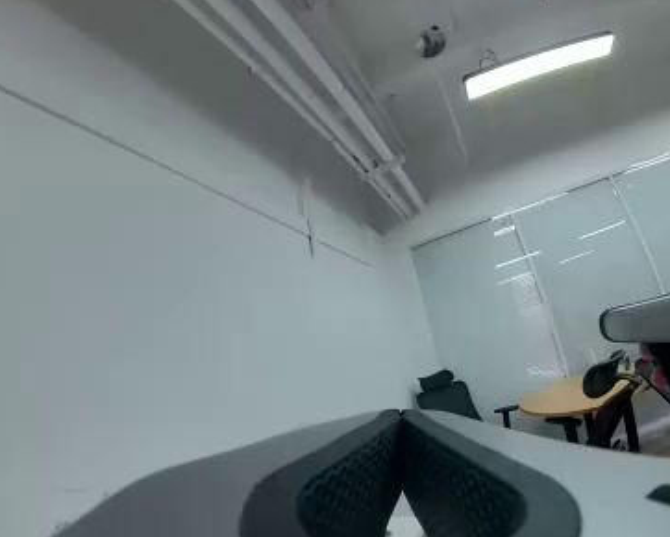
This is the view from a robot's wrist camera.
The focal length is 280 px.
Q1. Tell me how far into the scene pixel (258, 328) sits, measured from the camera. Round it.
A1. 112 cm

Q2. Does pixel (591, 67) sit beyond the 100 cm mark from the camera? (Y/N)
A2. Y

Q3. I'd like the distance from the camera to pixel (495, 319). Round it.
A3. 219 cm

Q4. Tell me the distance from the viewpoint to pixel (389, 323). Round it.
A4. 218 cm

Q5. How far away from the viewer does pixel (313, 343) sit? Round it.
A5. 138 cm

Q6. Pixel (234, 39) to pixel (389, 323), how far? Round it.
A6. 214 cm

